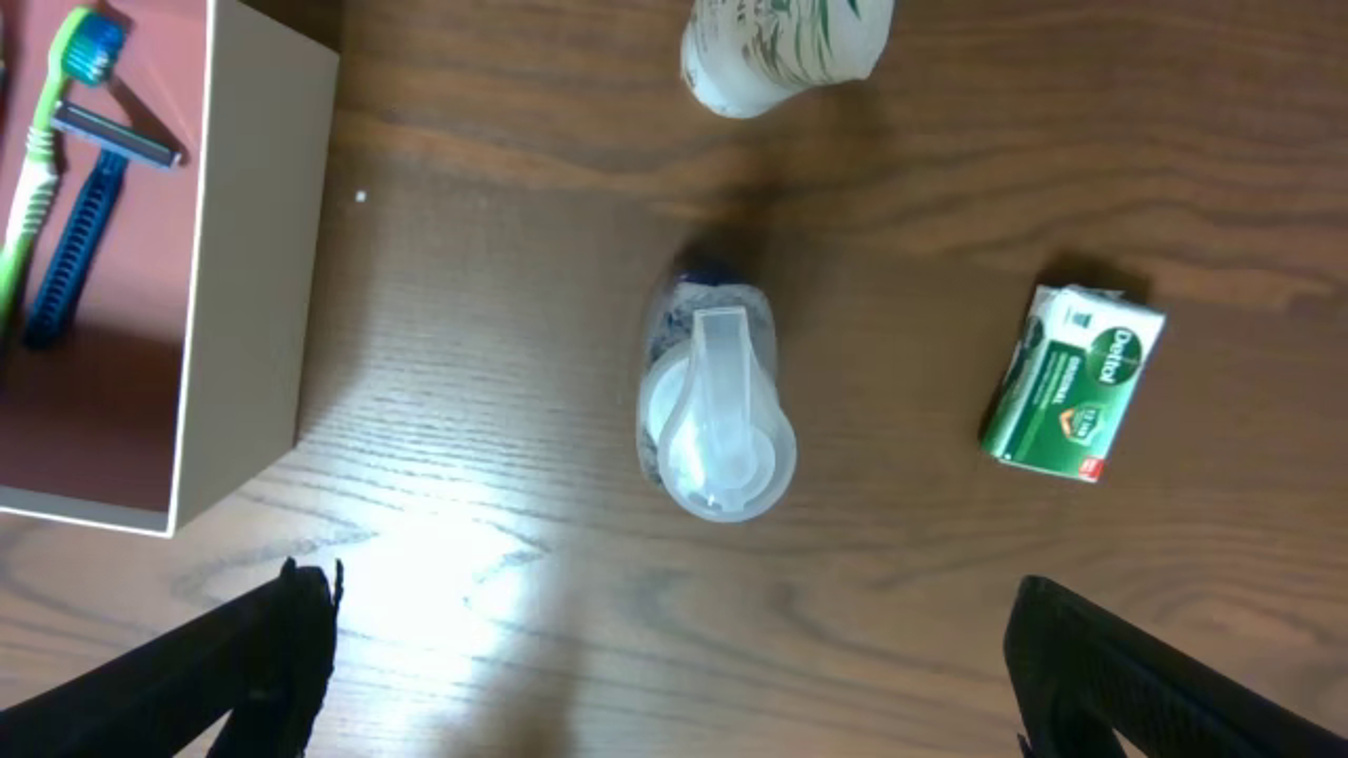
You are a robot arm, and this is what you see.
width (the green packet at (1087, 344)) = 56 mm
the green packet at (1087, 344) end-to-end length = 88 mm
